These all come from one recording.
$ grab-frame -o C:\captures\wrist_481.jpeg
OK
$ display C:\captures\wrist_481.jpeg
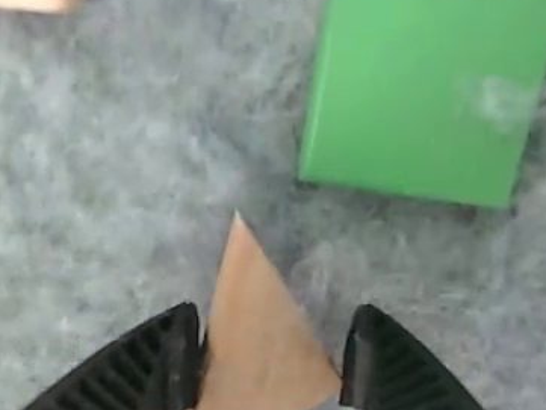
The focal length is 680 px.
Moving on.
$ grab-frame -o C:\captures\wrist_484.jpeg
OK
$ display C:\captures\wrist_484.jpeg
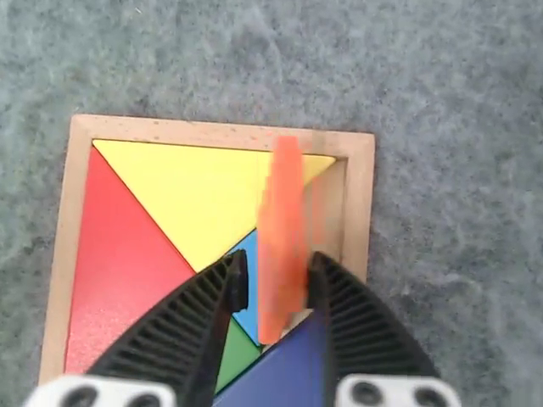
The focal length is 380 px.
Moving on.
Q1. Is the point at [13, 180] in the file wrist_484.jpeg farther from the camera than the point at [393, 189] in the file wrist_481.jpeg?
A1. Yes

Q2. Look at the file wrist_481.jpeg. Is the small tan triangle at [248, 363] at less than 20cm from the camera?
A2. Yes

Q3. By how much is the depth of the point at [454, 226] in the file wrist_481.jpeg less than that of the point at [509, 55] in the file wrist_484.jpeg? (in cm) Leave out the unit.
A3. 2.9

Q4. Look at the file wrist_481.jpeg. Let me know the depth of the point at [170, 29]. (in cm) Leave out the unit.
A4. 11.2

